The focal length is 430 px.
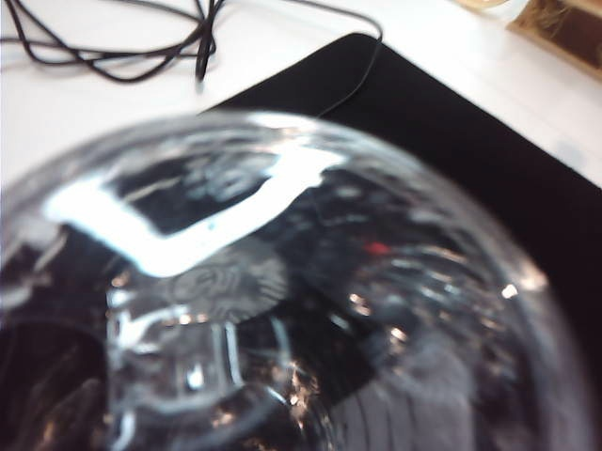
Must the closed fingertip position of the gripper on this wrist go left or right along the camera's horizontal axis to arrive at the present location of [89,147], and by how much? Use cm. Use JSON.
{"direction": "left", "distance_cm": 9.3}

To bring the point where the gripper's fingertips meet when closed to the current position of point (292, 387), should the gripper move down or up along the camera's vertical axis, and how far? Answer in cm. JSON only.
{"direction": "down", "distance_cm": 2.0}

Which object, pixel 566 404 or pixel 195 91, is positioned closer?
pixel 566 404

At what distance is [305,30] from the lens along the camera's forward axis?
301mm

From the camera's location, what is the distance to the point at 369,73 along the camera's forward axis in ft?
0.93

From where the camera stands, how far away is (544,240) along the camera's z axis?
0.23 m

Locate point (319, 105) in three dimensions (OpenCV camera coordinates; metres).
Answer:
(0.006, -0.072, 0.252)

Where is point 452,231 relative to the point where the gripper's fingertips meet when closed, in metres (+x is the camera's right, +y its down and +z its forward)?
(0.082, -0.035, 0.122)

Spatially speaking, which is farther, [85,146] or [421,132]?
[421,132]

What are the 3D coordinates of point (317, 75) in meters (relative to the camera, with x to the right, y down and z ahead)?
(0.005, -0.095, 0.269)

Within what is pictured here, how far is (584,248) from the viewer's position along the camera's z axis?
9.32 inches

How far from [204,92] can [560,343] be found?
0.22m

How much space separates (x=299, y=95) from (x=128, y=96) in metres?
0.09

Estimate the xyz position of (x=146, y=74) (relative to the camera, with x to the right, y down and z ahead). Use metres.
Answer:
(-0.090, -0.084, 0.238)

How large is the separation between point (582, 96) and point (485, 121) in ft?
0.40

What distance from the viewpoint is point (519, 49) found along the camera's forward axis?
1.180ft

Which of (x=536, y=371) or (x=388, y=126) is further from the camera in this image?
(x=388, y=126)

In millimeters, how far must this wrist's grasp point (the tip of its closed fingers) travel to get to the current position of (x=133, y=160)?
144

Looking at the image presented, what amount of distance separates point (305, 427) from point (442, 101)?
22.3 cm

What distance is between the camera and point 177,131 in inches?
8.50

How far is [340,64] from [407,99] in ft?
0.16

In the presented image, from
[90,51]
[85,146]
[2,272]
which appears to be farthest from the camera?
[90,51]

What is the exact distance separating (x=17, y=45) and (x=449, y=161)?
24.7 centimetres

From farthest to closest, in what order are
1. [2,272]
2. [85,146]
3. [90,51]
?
1. [90,51]
2. [85,146]
3. [2,272]

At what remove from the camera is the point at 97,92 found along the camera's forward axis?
223mm

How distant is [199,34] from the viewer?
26.7cm

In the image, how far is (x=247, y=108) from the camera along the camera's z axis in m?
0.24
